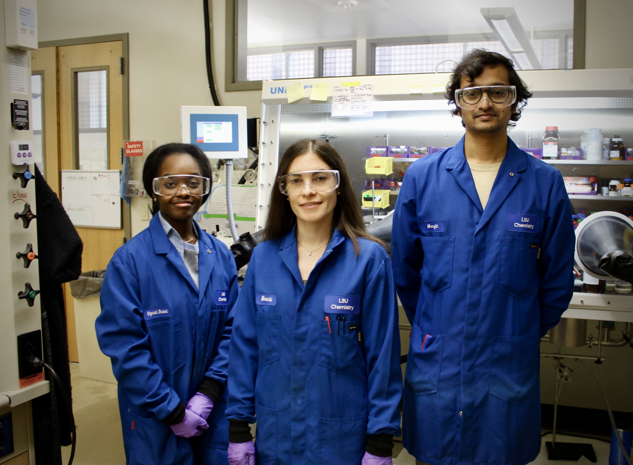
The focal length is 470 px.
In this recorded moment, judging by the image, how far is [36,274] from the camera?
5.41 feet

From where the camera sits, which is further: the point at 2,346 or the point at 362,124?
the point at 362,124

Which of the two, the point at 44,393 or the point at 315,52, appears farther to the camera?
the point at 315,52

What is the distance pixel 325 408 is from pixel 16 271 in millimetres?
1149

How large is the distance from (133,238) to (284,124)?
1605 millimetres

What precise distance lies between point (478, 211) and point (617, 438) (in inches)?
61.5

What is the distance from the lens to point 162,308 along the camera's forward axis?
1.40 meters

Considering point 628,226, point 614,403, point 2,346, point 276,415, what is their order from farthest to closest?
point 614,403, point 628,226, point 2,346, point 276,415

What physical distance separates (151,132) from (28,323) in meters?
2.28

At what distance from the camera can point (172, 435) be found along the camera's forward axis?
4.56 ft

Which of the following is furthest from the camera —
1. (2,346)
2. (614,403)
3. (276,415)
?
(614,403)

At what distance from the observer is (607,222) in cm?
199

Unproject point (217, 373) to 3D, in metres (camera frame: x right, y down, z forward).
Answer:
(-0.31, 0.44, 1.46)

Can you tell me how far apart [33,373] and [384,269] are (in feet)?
4.27

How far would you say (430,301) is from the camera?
141cm

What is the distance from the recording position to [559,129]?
2678 millimetres

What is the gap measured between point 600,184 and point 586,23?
98 cm

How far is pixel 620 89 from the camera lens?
232 centimetres

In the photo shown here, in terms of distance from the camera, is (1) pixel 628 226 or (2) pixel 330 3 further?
(2) pixel 330 3

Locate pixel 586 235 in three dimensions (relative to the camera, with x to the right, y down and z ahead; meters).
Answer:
(1.15, 0.01, 2.02)

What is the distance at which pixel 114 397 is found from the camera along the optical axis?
10.7 ft

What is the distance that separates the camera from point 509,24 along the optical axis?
296cm

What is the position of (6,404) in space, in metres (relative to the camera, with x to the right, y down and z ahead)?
(-1.03, 0.57, 1.57)
